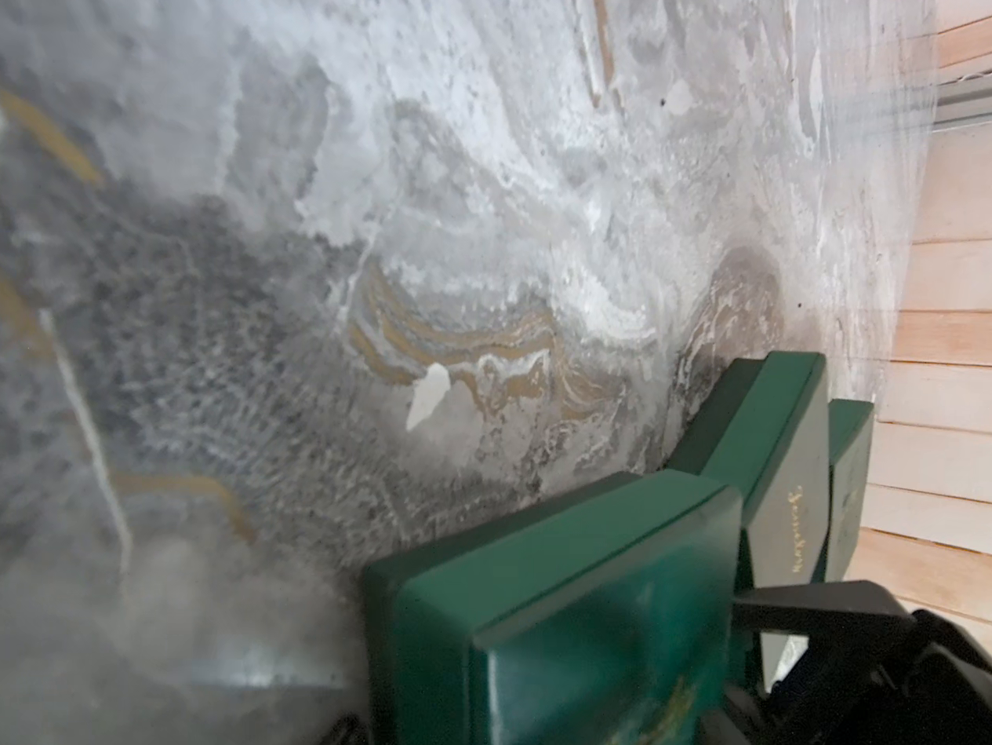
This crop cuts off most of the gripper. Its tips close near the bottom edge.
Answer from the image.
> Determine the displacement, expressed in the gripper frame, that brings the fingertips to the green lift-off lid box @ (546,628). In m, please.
right: 0.002 m, then up: 0.028 m, then back: 0.003 m
